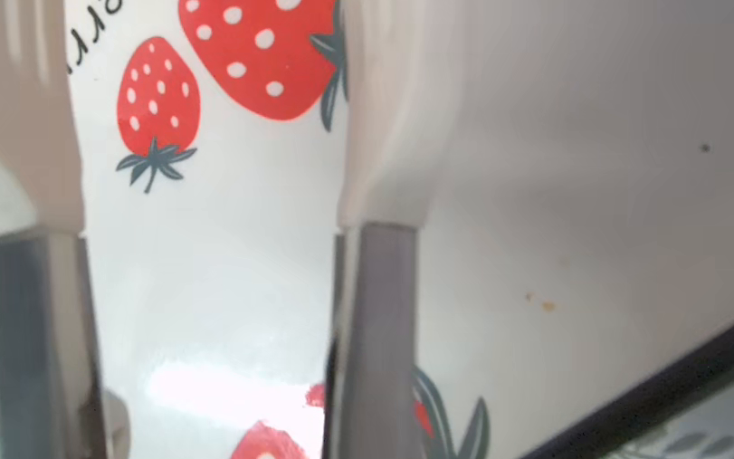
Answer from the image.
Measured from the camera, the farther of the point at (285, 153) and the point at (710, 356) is the point at (285, 153).
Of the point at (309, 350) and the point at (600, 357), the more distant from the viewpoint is the point at (309, 350).
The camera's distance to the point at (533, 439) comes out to 0.147 meters.
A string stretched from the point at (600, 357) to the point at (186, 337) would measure 0.105 meters.
